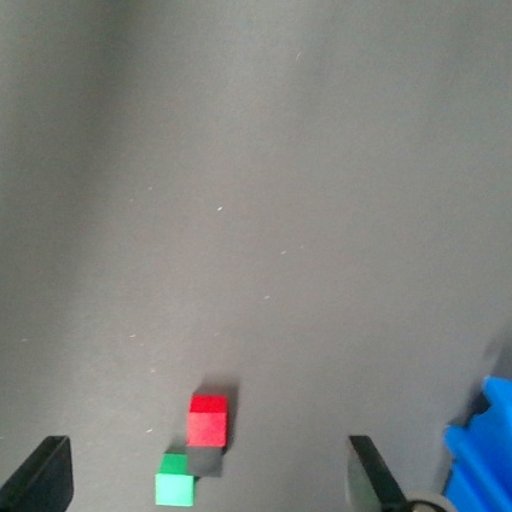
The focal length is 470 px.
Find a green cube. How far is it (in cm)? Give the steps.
Pixel: (174, 486)
Edge pixels: (175, 454), (175, 505)
Size in pixels = 505 - 454 = 51 px
True size ≈ 4.8 cm
Distance from the camera = focal length · true size / size in pixels = 470 · 4.8 / 51 = 44.2 cm
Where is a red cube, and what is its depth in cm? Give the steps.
Pixel: (207, 419)
Edge pixels: (207, 395), (207, 446)
Size in pixels = 446 - 395 = 51 px
True size ≈ 4.7 cm
Distance from the camera = focal length · true size / size in pixels = 470 · 4.7 / 51 = 43.3 cm
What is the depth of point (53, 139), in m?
0.407
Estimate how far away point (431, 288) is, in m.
0.434
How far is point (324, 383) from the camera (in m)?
0.460
